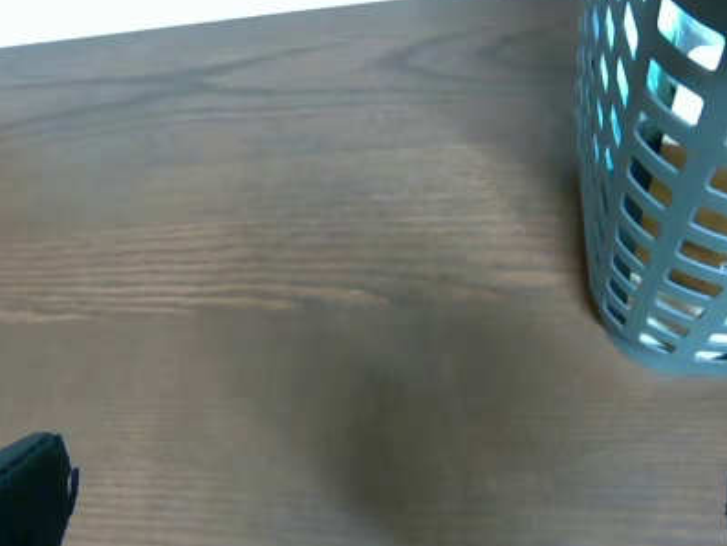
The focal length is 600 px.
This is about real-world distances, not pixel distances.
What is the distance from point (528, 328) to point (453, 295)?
5.3 centimetres

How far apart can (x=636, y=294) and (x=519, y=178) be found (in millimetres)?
180

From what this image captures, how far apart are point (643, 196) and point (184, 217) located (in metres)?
0.35

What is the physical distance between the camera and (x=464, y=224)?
1.422ft

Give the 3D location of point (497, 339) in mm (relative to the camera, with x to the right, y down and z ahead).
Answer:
(85, 42, 381)

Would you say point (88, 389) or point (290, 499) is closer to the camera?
point (290, 499)

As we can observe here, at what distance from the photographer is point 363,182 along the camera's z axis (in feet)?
1.53

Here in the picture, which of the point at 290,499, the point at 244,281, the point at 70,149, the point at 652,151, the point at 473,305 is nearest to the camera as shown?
the point at 652,151

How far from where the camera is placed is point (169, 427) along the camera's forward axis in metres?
0.38

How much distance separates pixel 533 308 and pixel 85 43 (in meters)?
0.55

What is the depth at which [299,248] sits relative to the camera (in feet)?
1.44

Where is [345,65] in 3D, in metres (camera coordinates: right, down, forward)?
(-0.017, -0.194, 0.550)

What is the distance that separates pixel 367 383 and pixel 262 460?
78 mm

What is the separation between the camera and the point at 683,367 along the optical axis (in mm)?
343

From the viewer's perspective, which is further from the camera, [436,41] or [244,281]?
[436,41]

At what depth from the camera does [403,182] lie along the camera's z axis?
1.516ft

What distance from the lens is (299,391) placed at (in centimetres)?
37.8

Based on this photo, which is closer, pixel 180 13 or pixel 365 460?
pixel 365 460

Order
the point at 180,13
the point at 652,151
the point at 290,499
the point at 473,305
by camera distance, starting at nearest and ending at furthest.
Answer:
1. the point at 652,151
2. the point at 290,499
3. the point at 473,305
4. the point at 180,13

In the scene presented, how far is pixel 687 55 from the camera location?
174 mm

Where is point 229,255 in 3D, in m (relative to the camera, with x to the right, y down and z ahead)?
(-0.100, -0.013, 0.444)

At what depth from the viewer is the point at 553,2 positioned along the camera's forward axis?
563 millimetres

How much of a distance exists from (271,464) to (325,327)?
9.5 centimetres
